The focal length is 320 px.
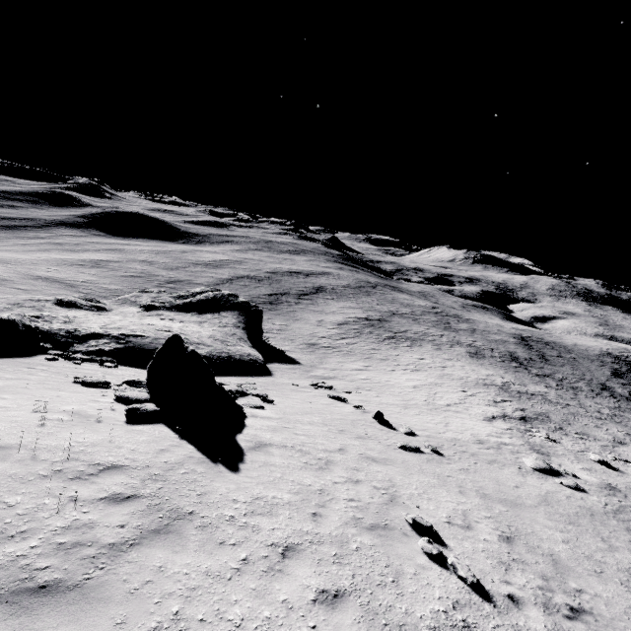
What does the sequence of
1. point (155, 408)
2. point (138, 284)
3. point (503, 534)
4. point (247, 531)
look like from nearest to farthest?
point (247, 531), point (503, 534), point (155, 408), point (138, 284)

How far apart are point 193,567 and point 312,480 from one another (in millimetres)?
4164

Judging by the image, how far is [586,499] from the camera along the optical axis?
40.5ft

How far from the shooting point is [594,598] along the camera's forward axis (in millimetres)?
6926

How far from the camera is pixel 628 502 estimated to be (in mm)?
13023

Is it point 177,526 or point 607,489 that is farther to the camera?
point 607,489

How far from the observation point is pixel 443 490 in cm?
1020

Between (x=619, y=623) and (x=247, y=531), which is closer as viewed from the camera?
(x=247, y=531)

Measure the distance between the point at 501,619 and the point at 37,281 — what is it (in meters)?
57.7

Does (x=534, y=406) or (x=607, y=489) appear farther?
(x=534, y=406)

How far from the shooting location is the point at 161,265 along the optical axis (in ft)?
248

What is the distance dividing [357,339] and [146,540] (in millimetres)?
42291

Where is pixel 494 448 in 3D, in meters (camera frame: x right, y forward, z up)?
(9.24, 16.30, -6.85)

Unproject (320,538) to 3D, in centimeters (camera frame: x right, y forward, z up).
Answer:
(11, 638, -452)

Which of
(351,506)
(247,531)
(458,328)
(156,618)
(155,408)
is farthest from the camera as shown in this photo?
(458,328)

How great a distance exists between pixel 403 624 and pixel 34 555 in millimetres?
5507

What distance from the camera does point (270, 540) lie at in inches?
233

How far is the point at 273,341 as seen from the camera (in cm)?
4147

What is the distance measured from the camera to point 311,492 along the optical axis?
800cm

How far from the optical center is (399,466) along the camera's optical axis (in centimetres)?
1123

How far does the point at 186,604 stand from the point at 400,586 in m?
3.72

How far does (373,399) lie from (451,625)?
57.3 ft

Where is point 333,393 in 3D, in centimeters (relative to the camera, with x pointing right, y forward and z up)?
(130, 2241, -557)
